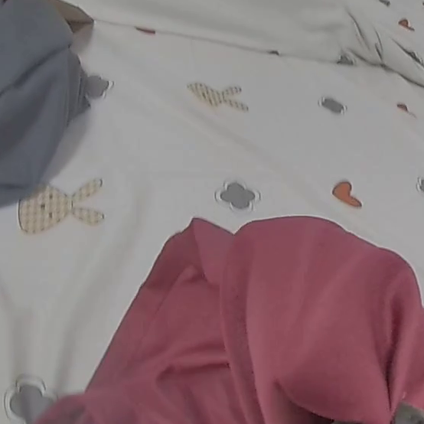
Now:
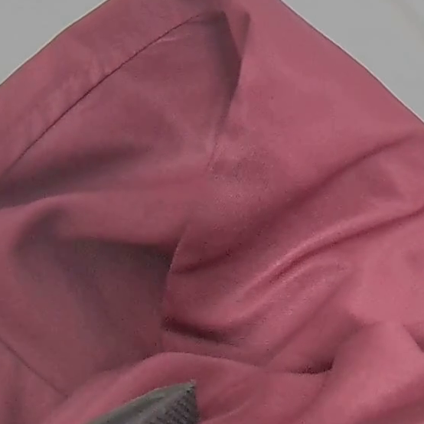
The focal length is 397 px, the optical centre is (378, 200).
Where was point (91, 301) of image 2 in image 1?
[188, 402]
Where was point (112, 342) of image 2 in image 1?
[197, 418]
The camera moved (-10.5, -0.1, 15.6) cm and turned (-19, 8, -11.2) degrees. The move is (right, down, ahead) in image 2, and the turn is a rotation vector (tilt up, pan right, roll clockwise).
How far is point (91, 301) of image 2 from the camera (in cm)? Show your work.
In image 1: (188, 402)
Lens distortion: too large to triangulate
Depth by eye: about 9.3 cm
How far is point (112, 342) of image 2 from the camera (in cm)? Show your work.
In image 1: (197, 418)
Lens distortion: too large to triangulate
Depth by eye: about 9.5 cm
